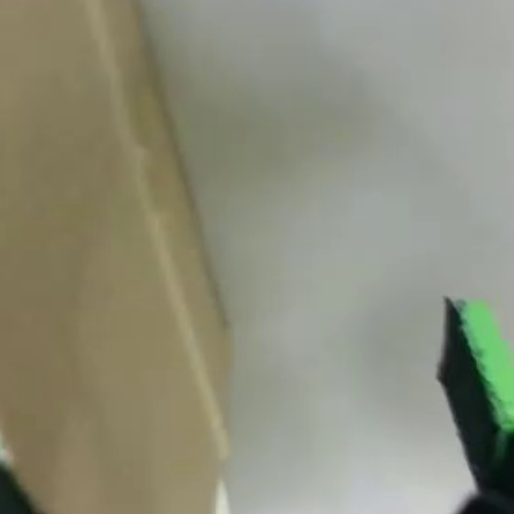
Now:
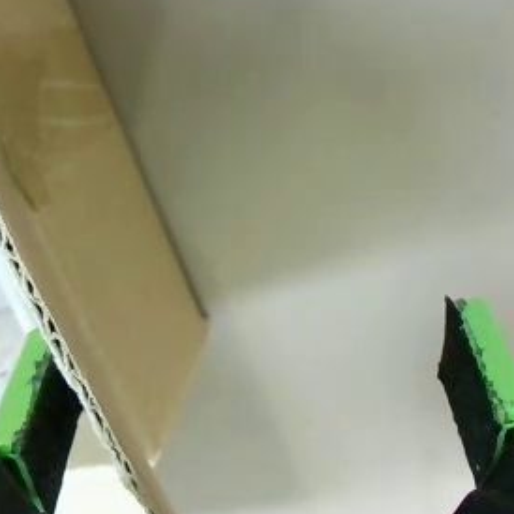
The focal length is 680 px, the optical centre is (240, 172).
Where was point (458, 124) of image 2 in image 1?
[474, 172]
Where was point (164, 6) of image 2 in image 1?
[233, 42]
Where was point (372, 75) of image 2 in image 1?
[409, 124]
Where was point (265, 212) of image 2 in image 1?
[301, 237]
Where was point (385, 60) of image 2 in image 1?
[422, 113]
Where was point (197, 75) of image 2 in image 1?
[256, 109]
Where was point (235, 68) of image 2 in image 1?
[292, 106]
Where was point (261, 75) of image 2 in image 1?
[314, 115]
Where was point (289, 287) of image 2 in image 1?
[313, 305]
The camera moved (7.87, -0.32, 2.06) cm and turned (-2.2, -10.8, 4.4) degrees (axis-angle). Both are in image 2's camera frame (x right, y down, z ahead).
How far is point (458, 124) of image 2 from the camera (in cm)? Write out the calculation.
Same point in image 1: (474, 172)
Lens distortion: too large to triangulate
Depth ≈ 26.1 cm
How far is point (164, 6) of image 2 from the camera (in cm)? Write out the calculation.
Same point in image 1: (233, 42)
Lens distortion: small
Corrected for the turn = (233, 42) rotated by (2.2, 10.8, -4.4) degrees = (352, 8)
Parallax in x = 352 − 164 = 188 px
Pixels from centre = 352 − 240 = 112 px
Depth = (focal length × move right − pixels from centre × move ahead) / parallax = (680 × 7.87 − 112 × 2.06) / 188 = (5351.6 − 230.72) / 188 = 5120.88 / 188 = 27.2 cm
